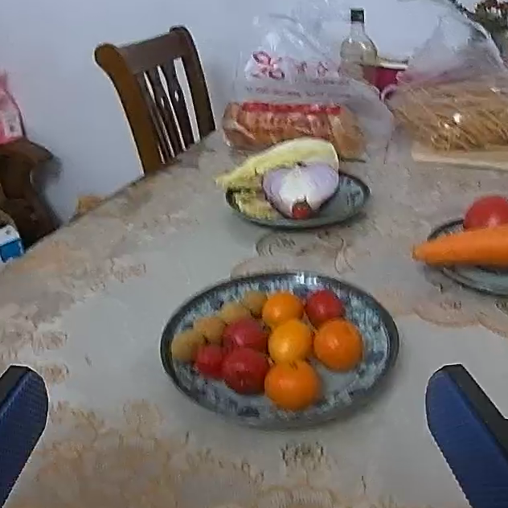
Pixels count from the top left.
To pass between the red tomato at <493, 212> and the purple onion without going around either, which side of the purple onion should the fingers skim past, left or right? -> Right.
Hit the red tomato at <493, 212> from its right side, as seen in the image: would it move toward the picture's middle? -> Yes.
